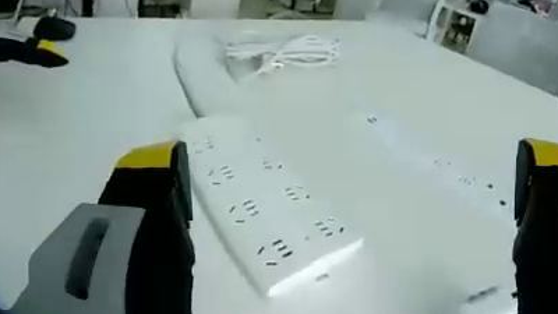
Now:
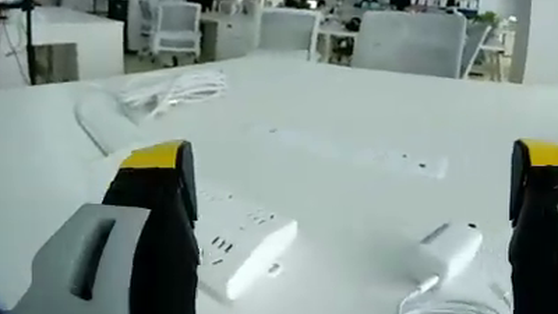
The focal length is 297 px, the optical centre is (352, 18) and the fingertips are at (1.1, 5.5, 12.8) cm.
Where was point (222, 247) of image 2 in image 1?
[281, 251]
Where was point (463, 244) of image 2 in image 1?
out of view
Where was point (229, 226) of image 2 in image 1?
[295, 232]
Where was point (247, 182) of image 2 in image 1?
[327, 177]
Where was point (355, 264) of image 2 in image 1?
[399, 296]
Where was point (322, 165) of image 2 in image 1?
[408, 175]
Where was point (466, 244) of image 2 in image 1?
out of view
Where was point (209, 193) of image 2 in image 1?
[287, 185]
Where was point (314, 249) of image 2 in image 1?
[368, 269]
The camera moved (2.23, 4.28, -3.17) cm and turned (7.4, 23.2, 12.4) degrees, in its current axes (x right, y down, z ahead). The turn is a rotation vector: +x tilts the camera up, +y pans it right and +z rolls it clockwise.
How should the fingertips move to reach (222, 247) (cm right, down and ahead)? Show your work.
In image 1: (281, 251)
Lens distortion: too large to triangulate
Depth by eye ≈ 14.1 cm
Right of the camera ≈ -8.7 cm
Down from the camera ≈ 15.5 cm
From the fingertips = (right, down, depth) − fingertips = (-8.7, 15.5, 14.1) − (1.1, 5.5, 12.8) = (-9.8, 10.0, 1.3) cm
Would the fingertips close on that exact spot? no
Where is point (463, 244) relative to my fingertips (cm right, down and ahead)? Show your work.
In image 1: out of view, so can't triangulate
Depth by eye ≈ 15.5 cm
Right of the camera ≈ 8.0 cm
Down from the camera ≈ 16.2 cm
From the fingertips = (right, down, depth) − fingertips = (8.0, 16.2, 15.5) − (1.1, 5.5, 12.8) = (6.9, 10.7, 2.7) cm
Would the fingertips close on that exact spot? no
